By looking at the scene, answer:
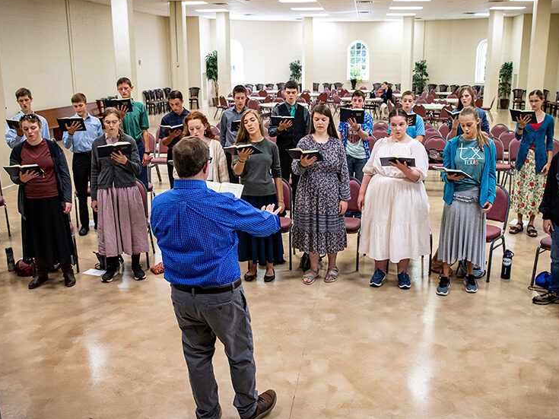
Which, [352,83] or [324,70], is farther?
[324,70]

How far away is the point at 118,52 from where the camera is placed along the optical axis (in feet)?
41.7

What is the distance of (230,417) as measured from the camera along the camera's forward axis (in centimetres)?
345

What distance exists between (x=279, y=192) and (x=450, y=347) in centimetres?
204

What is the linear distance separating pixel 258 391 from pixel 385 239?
2.04 metres

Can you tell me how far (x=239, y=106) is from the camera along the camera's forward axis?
6.70m

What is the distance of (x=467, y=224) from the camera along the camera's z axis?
4.90 meters

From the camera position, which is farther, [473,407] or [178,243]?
[473,407]

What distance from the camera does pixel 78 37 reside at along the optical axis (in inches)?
666

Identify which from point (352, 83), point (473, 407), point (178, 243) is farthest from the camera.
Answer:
point (352, 83)

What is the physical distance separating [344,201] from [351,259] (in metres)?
1.11

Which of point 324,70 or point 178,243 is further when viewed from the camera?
point 324,70

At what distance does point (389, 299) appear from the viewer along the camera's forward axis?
504 centimetres

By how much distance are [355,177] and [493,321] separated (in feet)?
9.42

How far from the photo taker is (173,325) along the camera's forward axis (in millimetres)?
4619

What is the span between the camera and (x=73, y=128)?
6.04 m

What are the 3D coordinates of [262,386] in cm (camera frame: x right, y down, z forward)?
(-12, 118, 374)

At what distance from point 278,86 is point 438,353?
20.0 m

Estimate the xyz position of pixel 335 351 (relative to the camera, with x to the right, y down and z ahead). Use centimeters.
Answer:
(42, 106, 416)

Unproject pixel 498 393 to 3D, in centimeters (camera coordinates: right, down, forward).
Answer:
(141, 119, 358)

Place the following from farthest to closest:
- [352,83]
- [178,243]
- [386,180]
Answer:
[352,83] > [386,180] > [178,243]

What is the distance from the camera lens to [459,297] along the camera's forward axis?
505 centimetres

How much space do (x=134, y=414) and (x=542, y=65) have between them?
51.9 feet
